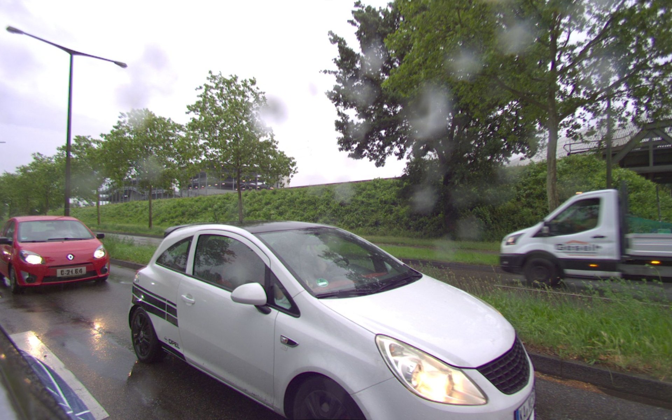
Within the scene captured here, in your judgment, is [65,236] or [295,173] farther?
[295,173]

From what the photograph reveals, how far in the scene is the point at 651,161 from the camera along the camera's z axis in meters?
24.5

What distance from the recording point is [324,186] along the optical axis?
4248cm

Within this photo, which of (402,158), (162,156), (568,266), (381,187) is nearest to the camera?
(568,266)

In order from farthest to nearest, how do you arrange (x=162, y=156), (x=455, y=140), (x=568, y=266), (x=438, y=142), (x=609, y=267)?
(x=162, y=156), (x=455, y=140), (x=438, y=142), (x=568, y=266), (x=609, y=267)

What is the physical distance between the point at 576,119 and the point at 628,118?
2.26 meters

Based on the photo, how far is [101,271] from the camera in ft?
24.6

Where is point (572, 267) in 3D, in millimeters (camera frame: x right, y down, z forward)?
(5236, 1232, 7577)

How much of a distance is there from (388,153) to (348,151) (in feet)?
9.77

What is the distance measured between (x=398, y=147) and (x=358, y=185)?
18.3 m

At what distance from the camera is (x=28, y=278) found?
6.57 m

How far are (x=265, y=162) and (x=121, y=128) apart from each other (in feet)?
68.1

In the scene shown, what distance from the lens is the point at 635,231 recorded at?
22.6 ft

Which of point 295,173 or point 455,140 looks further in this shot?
point 295,173

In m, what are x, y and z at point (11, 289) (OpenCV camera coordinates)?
(-6.17, 1.53, 6.75)

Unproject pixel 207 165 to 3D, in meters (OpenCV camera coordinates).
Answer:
(-9.28, -3.19, 26.29)

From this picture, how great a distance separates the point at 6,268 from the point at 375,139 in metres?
22.1

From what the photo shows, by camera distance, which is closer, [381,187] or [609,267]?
[609,267]

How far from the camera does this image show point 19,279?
6633mm

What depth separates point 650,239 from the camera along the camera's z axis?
22.0ft

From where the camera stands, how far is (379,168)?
2388 cm

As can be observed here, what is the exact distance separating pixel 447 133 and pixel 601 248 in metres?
14.0

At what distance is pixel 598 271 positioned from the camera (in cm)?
720
